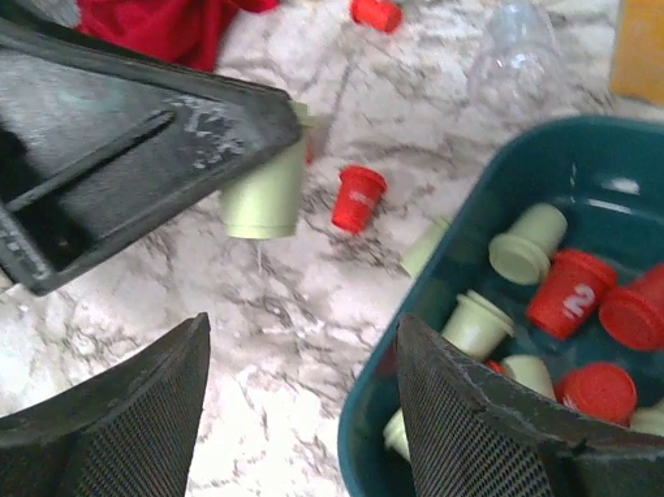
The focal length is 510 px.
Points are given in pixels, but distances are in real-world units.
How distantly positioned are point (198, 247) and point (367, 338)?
176 mm

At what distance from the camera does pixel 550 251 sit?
29.7 centimetres

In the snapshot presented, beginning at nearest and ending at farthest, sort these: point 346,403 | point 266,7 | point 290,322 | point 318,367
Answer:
point 346,403, point 318,367, point 290,322, point 266,7

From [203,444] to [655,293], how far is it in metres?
0.282

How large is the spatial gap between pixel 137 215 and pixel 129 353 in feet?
0.950

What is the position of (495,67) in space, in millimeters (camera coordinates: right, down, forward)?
(130, -145, 418)

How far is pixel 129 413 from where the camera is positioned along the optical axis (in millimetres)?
81

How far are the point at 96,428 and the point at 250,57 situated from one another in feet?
1.726

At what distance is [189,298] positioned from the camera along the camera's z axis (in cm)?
40.3

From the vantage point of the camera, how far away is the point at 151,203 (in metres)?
0.143

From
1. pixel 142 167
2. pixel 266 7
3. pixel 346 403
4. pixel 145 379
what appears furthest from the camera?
pixel 266 7

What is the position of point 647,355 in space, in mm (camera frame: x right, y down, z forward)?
(167, 57, 273)

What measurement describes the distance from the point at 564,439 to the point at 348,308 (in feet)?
0.941

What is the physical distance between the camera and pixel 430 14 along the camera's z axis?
47.9cm

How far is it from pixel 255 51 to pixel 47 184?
45.5 centimetres

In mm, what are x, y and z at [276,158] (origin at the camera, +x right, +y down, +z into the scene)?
(-17, -27, 152)

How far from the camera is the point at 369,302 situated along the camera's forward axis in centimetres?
34.9

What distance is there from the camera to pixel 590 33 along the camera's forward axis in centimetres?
40.3

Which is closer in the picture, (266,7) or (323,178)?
(323,178)

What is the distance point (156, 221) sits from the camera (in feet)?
0.459

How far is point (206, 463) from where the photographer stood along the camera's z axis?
32.7 cm

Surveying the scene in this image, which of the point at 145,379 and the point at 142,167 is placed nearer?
the point at 145,379

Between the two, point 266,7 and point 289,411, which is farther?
point 266,7
